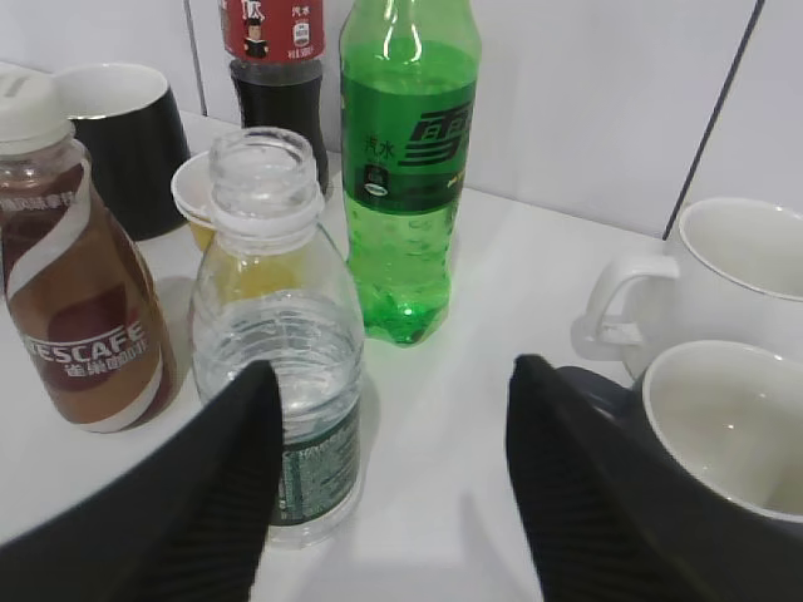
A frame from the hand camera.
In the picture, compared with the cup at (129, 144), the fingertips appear lower.
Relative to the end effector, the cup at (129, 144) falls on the left.
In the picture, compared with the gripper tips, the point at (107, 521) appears lower.
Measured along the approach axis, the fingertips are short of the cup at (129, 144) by 27.0 centimetres.
